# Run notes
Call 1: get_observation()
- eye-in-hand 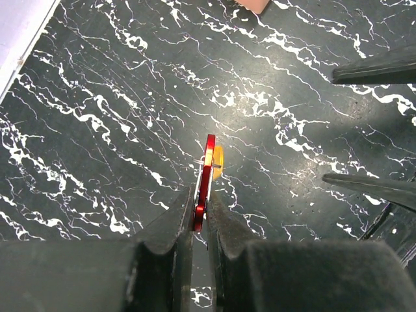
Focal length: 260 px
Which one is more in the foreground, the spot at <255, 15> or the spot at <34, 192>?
The spot at <255, 15>.
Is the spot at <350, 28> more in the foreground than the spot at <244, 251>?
No.
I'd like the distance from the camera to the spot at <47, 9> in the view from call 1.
About 19.2 in.
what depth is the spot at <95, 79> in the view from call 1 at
About 18.9 in.
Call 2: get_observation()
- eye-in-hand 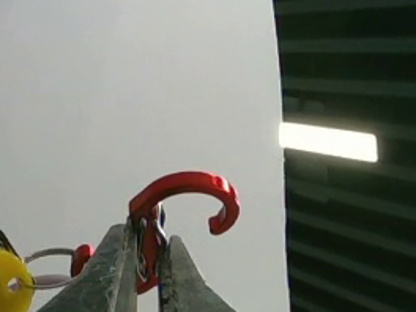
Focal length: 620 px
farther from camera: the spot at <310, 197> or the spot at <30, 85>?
The spot at <310, 197>.
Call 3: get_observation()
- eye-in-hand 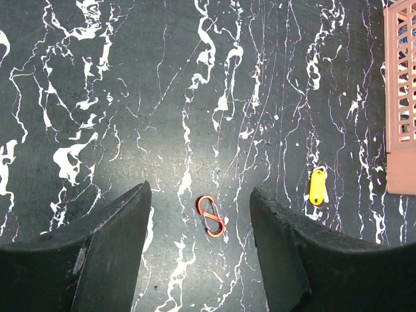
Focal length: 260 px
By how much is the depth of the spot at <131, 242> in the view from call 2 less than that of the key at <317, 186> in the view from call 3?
9.2 in.
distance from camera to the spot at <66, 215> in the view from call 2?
About 29.8 in.
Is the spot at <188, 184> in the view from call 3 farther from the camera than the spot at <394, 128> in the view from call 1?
No.
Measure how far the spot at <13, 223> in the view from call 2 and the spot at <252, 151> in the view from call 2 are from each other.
About 14.8 in.
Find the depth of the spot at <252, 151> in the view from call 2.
About 36.7 in.
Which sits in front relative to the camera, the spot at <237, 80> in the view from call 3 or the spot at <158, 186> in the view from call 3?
The spot at <158, 186> in the view from call 3.
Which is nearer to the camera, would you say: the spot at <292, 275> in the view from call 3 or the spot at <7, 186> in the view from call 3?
The spot at <292, 275> in the view from call 3.
